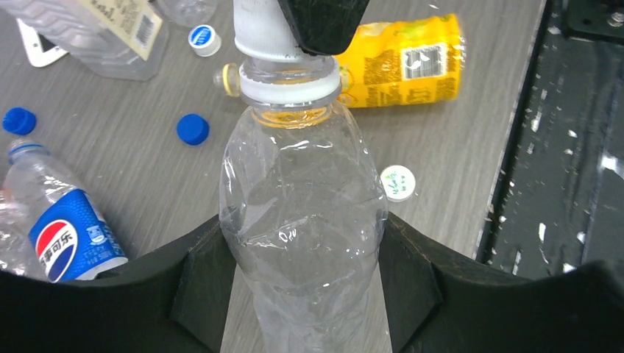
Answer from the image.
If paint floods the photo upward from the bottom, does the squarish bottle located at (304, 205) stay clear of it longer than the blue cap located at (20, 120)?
no

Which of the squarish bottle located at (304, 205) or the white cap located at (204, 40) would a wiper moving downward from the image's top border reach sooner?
the white cap

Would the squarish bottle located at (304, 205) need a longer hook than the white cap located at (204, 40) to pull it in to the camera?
no

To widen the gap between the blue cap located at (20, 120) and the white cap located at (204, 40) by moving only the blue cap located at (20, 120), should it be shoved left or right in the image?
left

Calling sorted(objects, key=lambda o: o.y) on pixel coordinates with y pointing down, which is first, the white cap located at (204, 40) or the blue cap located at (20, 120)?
the white cap

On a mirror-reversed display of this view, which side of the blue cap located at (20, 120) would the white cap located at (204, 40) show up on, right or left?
left

